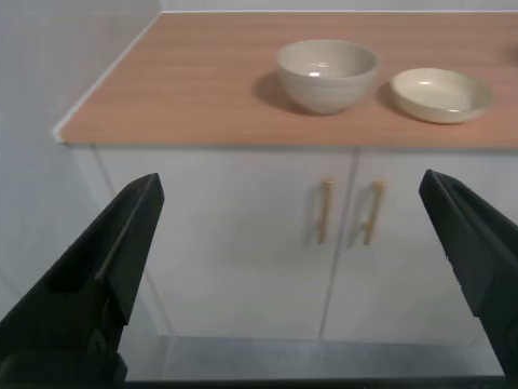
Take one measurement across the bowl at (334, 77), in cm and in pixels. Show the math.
Actual span ≈ 12.2 cm
Edge pixels: (280, 77), (375, 77)
Apparent span = 375 − 280 = 95 px
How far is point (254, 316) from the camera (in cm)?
87.4
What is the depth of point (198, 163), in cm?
51.7
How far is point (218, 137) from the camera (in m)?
0.46
